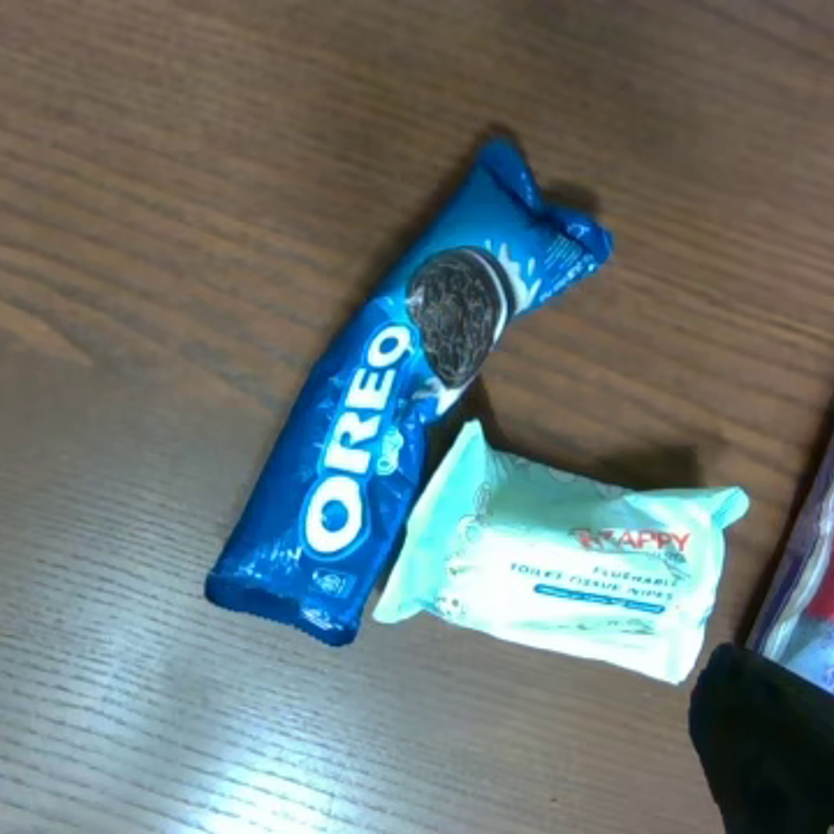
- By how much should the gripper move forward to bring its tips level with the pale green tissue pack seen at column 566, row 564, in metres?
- about 0.142 metres
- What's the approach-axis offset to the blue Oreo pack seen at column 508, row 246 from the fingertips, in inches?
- about 7.5 inches
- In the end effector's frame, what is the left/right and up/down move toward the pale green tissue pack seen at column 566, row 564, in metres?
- 0.081 metres right, 0.088 metres down
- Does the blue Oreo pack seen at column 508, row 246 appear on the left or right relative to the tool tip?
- right
